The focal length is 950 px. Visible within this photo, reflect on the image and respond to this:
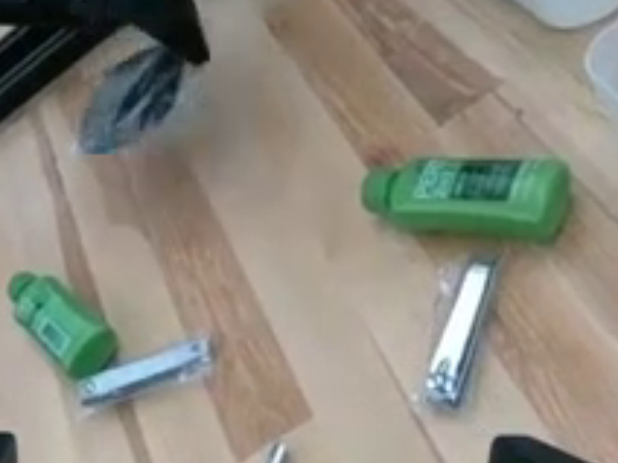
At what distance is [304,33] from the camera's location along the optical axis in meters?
0.633

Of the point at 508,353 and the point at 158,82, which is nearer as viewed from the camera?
the point at 508,353

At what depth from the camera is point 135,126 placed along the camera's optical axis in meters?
0.592

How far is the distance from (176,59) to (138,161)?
8.4 centimetres

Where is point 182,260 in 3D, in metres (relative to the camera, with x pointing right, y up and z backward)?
(-0.078, -0.018, -0.565)

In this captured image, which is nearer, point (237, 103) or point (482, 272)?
point (482, 272)

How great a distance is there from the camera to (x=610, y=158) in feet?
1.552

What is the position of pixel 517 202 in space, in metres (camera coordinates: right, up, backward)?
(0.092, 0.012, -0.450)

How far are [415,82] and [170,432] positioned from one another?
0.242 meters

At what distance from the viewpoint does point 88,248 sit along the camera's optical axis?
2.005ft

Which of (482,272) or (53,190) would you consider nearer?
(482,272)

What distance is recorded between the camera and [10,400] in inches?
22.26

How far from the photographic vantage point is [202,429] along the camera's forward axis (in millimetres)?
487

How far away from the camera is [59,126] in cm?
71.0

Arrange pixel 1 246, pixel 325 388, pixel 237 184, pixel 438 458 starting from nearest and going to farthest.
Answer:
pixel 438 458 → pixel 325 388 → pixel 237 184 → pixel 1 246

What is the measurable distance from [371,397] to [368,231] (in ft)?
0.322

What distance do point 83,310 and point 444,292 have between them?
0.213m

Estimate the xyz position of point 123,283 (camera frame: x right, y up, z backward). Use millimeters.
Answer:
(-117, -33, -578)

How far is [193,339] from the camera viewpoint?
516 mm

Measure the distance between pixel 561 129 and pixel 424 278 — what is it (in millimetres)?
100

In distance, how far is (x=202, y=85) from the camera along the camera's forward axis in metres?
0.652

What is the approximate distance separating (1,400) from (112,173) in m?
0.175

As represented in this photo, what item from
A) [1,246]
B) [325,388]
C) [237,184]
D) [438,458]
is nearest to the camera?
[438,458]
